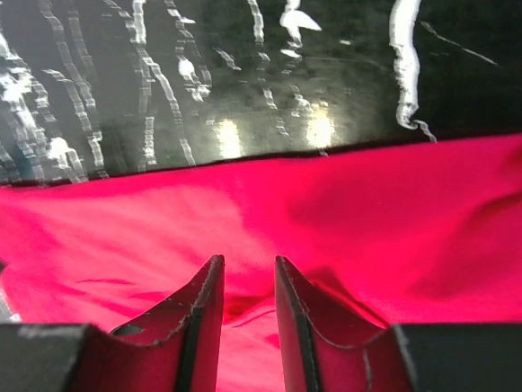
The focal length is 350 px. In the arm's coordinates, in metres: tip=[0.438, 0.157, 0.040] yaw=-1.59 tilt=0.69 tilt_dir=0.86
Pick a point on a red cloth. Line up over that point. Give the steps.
Red cloth: at (417, 232)
Going straight down, the gripper lands at: (274, 240)
Error right in the picture ≈ 0.060 m
Error up in the picture ≈ 0.020 m
Picture right, in the arm's axes = (cos(yaw), sin(yaw)) = (cos(-1.59), sin(-1.59)) = (-0.019, -1.000)
Picture up, in the arm's axes = (-sin(yaw), cos(yaw)) = (1.000, -0.019)
Move = error right × picture right + error up × picture up = 0.060 × (-0.019, -1.000) + 0.020 × (1.000, -0.019) = (0.019, -0.060) m
Goal = tip + move = (0.438, 0.157) + (0.019, -0.060) = (0.457, 0.097) m
Distance to move = √(0.019² + (-0.060)²) = 0.063 m
Lined up already (within 0.02 m)? 0.063 ≥ 0.02, so no
